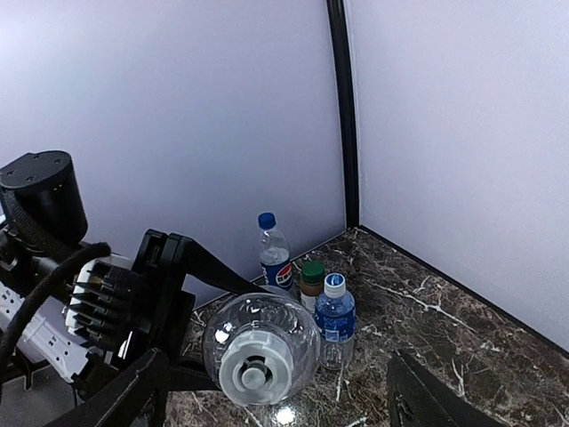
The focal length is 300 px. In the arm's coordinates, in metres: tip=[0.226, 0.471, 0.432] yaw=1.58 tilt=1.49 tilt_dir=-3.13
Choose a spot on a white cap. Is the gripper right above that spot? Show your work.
White cap: pixel (334, 282)
Where the gripper would land: below the picture
Gap right in the picture ≈ 0.052 m
Gap up in the picture ≈ 0.259 m
Picture right, in the arm's axes = (cos(yaw), sin(yaw)) = (cos(1.58), sin(1.58)) = (-0.009, 1.000)
Picture up, in the arm's axes = (-sin(yaw), cos(yaw)) = (-1.000, -0.009)
Move = gap right · picture right + gap up · picture up = 0.052 · (-0.009, 1.000) + 0.259 · (-1.000, -0.009) = (-0.259, 0.050) m
Goal = tip + move = (0.226, 0.471) + (-0.259, 0.050) = (-0.033, 0.521) m
Distance to move = √((-0.259)² + 0.050²) = 0.264 m
Lined up (within 0.02 m)? 0.264 ≥ 0.02, so no
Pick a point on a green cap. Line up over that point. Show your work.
Green cap: pixel (313, 270)
Where the gripper would land: below the picture
Gap right in the picture ≈ 0.026 m
Gap up in the picture ≈ 0.330 m
Picture right, in the arm's axes = (cos(yaw), sin(yaw)) = (cos(1.58), sin(1.58)) = (-0.009, 1.000)
Picture up, in the arm's axes = (-sin(yaw), cos(yaw)) = (-1.000, -0.009)
Move = gap right · picture right + gap up · picture up = 0.026 · (-0.009, 1.000) + 0.330 · (-1.000, -0.009) = (-0.330, 0.023) m
Goal = tip + move = (0.226, 0.471) + (-0.330, 0.023) = (-0.104, 0.494) m
Distance to move = √((-0.330)² + 0.023²) = 0.331 m
Already lined up (within 0.02 m)? 0.331 ≥ 0.02, so no
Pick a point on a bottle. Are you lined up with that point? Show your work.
Bottle: pixel (336, 319)
Where the gripper would land: below the picture
Gap right in the picture ≈ 0.050 m
Gap up in the picture ≈ 0.234 m
Picture right, in the arm's axes = (cos(yaw), sin(yaw)) = (cos(1.58), sin(1.58)) = (-0.009, 1.000)
Picture up, in the arm's axes = (-sin(yaw), cos(yaw)) = (-1.000, -0.009)
Move = gap right · picture right + gap up · picture up = 0.050 · (-0.009, 1.000) + 0.234 · (-1.000, -0.009) = (-0.234, 0.048) m
Goal = tip + move = (0.226, 0.471) + (-0.234, 0.048) = (-0.008, 0.519) m
Distance to move = √((-0.234)² + 0.048²) = 0.239 m
Lined up (within 0.02 m)? 0.239 ≥ 0.02, so no
